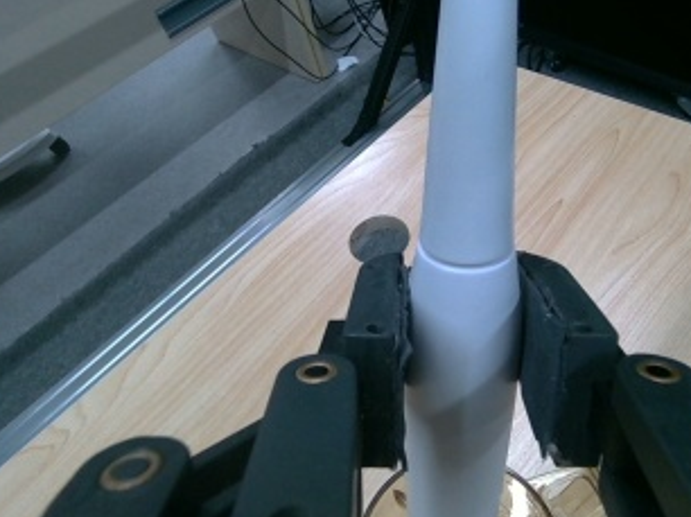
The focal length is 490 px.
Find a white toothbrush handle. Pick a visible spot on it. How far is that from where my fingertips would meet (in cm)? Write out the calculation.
Where the fingertips would meet: at (450, 299), depth ≈ 11.4 cm
White toothbrush handle: at (464, 256), depth ≈ 8.6 cm
Ahead = object depth - fingertip depth = 8.6 - 11.4 = -2.8 cm
Right of the fingertips ≈ 0.0 cm
Down from the fingertips ≈ -0.9 cm
Distance = √(ahead² + right² + down²) = √((-2.8)² + 0.0² + (-0.9)²) = 2.9 cm
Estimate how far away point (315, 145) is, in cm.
140.2
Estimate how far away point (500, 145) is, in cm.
8.1
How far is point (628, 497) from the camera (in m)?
0.068
